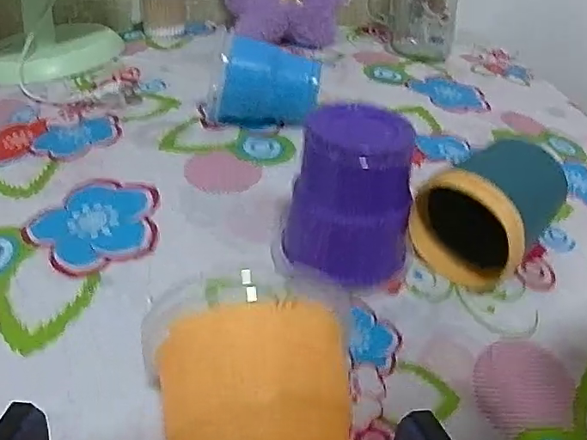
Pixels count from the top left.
How much jaw opening does the purple cup require? I need it in centimeters. Roughly is fine. Write numbers in words.
Six centimetres.

Tell me the distance from the viewpoint to the purple cup. I need it in centimeters. Roughly is fine. Write numbers in words.
Twenty-three centimetres.

Tell me how long the purple cup is, end to end. I need it in centimeters. Roughly is fine. Write numbers in words.
Nine centimetres.

